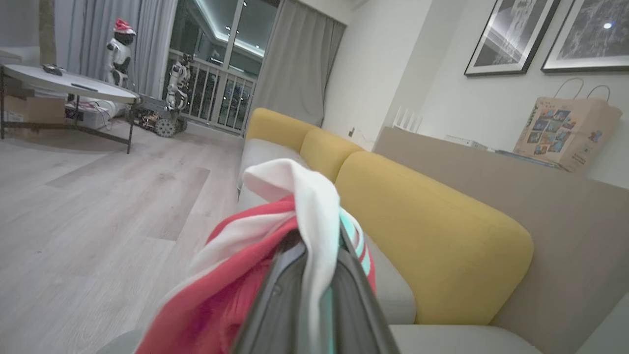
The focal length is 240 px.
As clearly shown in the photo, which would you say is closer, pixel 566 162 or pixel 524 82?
pixel 566 162

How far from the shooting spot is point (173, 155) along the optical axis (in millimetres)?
2269

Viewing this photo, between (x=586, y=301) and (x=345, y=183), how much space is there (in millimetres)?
1131

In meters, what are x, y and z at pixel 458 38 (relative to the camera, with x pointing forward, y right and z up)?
(1.780, 1.064, 1.025)

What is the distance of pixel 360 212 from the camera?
1.29 metres

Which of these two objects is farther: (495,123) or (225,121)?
(225,121)

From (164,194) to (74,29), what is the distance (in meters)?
2.39

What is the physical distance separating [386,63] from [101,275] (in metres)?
2.32

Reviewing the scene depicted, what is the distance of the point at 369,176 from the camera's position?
4.350ft

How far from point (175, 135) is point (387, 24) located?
104.80 inches

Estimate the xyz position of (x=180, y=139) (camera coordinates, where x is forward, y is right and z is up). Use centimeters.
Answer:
(288.0, -158.1, 44.5)

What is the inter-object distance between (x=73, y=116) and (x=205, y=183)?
4.267 feet

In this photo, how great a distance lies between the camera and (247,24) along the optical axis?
3.41 m

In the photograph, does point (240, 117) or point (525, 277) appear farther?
point (240, 117)

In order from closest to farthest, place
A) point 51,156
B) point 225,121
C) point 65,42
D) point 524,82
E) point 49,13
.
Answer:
1. point 524,82
2. point 51,156
3. point 49,13
4. point 65,42
5. point 225,121

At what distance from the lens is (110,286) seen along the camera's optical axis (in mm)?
829

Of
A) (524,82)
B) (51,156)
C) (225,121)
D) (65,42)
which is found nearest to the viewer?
(524,82)

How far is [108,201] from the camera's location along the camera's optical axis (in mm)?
1286

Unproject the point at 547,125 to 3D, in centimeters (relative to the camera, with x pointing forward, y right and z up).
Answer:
(93.7, 91.3, 20.4)

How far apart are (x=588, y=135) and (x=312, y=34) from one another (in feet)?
10.41

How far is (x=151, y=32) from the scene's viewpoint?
9.433 feet

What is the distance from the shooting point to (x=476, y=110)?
58.19 inches

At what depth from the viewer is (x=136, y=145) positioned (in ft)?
7.23
